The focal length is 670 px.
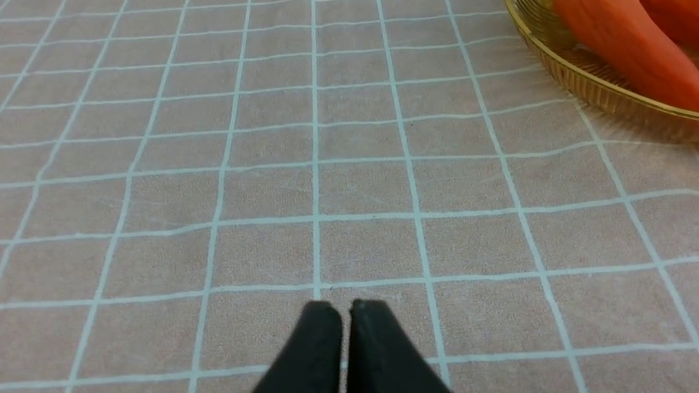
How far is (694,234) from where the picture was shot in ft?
1.002

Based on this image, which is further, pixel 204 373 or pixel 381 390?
pixel 204 373

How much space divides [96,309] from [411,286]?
133 mm

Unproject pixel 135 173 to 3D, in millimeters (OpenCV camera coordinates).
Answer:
(-112, -12, 349)

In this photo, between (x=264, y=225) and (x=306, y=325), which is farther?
(x=264, y=225)

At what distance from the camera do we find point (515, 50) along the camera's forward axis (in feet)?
1.411

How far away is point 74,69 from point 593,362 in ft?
1.155

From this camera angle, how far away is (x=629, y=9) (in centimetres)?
37.5

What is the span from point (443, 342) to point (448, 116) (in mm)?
154

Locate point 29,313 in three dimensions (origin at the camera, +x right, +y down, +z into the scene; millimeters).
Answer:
(-135, 49, 282)

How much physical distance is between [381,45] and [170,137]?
6.12 inches

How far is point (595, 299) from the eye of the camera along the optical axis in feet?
0.919

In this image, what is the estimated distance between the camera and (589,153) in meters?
0.349

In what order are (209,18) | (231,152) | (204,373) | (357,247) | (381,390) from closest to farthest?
(381,390)
(204,373)
(357,247)
(231,152)
(209,18)

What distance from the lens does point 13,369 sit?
0.856ft

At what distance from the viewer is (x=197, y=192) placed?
0.336m

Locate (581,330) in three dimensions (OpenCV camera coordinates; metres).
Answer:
(0.091, 0.053, 0.269)

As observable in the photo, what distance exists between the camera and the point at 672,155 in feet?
1.131

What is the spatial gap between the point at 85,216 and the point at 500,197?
20.1 centimetres

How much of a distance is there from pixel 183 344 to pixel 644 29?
287 millimetres

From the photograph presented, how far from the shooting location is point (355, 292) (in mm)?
286

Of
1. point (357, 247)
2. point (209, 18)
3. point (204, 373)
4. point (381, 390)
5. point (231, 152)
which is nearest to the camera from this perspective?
point (381, 390)

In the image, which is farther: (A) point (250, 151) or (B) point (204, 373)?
(A) point (250, 151)
